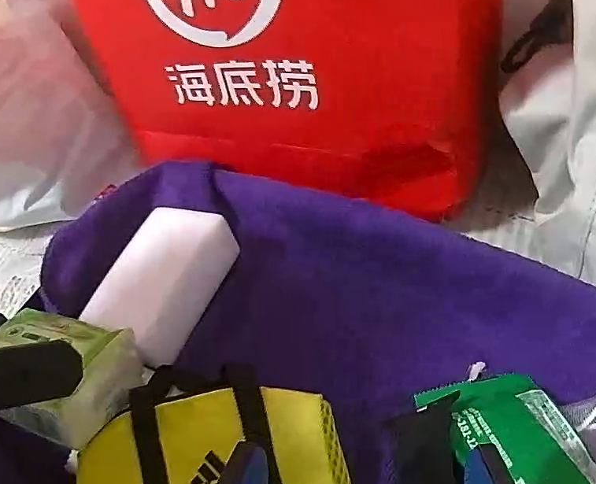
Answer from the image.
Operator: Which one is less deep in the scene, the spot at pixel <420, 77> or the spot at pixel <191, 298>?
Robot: The spot at pixel <420, 77>
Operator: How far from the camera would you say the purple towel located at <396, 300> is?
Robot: 9.1 in
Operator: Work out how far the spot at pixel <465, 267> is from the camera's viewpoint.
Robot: 8.3 in
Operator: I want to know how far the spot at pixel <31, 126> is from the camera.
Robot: 11.7 in
